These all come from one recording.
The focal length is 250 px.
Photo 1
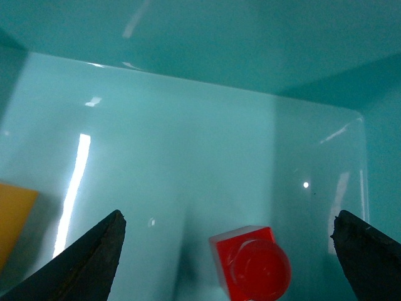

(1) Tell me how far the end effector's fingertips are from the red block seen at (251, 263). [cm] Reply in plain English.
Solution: The gap from the gripper tips to the red block seen at (251, 263) is around 2.9 cm.
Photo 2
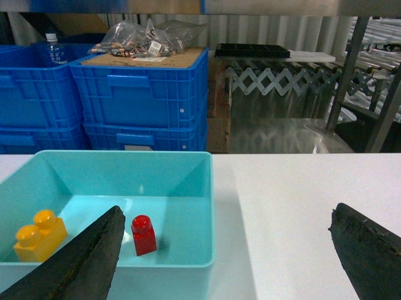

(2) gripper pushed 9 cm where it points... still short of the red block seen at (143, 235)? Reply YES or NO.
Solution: YES.
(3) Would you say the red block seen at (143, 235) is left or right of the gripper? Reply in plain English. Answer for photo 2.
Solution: Relative to my fingers, the red block seen at (143, 235) is on my left.
